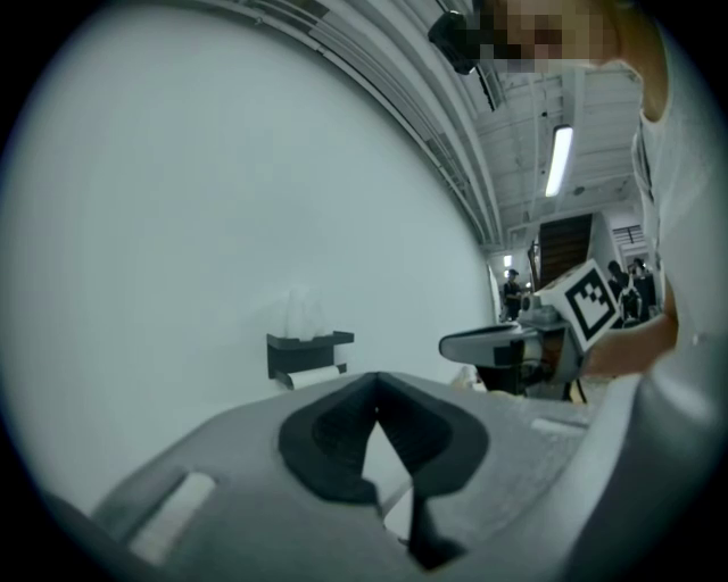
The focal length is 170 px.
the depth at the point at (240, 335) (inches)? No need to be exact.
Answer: 10in
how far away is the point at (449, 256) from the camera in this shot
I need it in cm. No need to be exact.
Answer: 120cm
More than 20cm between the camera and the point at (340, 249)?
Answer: Yes
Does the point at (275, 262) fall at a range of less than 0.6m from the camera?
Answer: Yes
